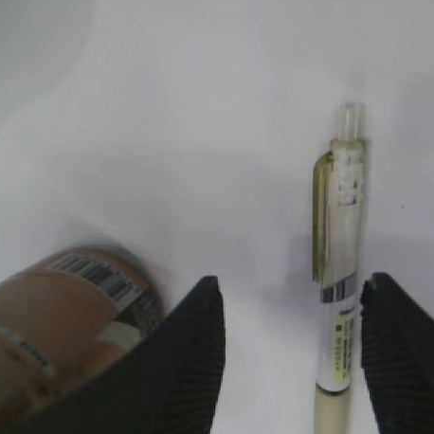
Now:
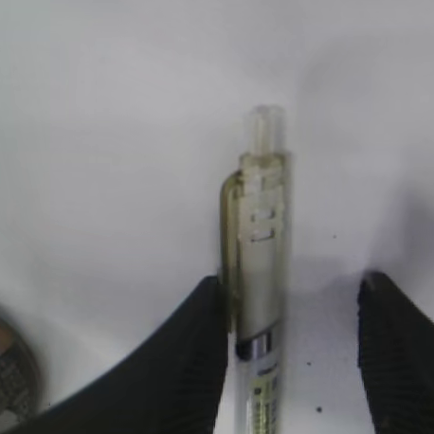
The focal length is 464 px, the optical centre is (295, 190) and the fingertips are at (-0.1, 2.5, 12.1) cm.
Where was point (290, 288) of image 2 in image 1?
[364, 248]
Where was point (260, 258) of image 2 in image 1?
[343, 220]
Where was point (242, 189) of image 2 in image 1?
[331, 165]
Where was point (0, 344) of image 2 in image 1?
[141, 286]
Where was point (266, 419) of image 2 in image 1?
[344, 352]
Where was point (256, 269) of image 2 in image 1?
[339, 229]
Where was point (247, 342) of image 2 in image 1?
[330, 288]
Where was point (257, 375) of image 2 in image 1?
[338, 314]
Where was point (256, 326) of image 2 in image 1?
[336, 276]
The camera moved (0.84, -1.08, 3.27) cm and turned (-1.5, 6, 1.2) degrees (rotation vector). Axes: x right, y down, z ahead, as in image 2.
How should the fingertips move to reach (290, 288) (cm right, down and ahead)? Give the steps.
In image 1: (364, 248)
Lens distortion: small
Corrected for the turn = (364, 248) rotated by (1.5, -6, -1.2) degrees = (316, 234)
Disparity in y = 234 - 288 = -54 px
Pixels from centre = 234 - 190 = 44 px
Depth = (focal length · move down - pixels from centre · move ahead) / disparity = (464 · (-1.08) - 44 · 3.27) / (-54) = (-501.12 - 143.88) / (-54) = -645 / (-54) = 11.9 cm
Right of the camera = (x - centre x) · depth / focal length = (290 - 295) · 11.9 / 464 = -0.1 cm
Down from the camera = (y - centre y) · depth / focal length = (288 - 190) · 11.9 / 464 = 2.5 cm
From the fingertips = (right, down, depth) - fingertips = (-0.1, 2.5, 11.9) - (-0.1, 2.5, 12.1) = (0.0, 0.0, -0.2) cm
Between the fingers? yes
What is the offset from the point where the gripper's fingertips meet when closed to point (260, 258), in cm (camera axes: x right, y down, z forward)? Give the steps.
In image 1: (343, 220)
Lens distortion: small
Corrected for the turn = (343, 220) rotated by (1.5, -6, -1.2) degrees = (295, 207)
Disparity in y = 207 - 258 = -51 px
Pixels from centre = 207 - 190 = 17 px
Depth = (focal length · move down - pixels from centre · move ahead) / disparity = (464 · (-1.08) - 17 · 3.27) / (-51) = (-501.12 - 55.59) / (-51) = -556.71 / (-51) = 10.9 cm
Right of the camera = (x - centre x) · depth / focal length = (260 - 295) · 10.9 / 464 = -0.8 cm
Down from the camera = (y - centre y) · depth / focal length = (258 - 190) · 10.9 / 464 = 1.6 cm
From the fingertips = (right, down, depth) - fingertips = (-0.8, 1.6, 10.9) - (-0.1, 2.5, 12.1) = (-0.7, -0.9, -1.2) cm
Between the fingers? maybe
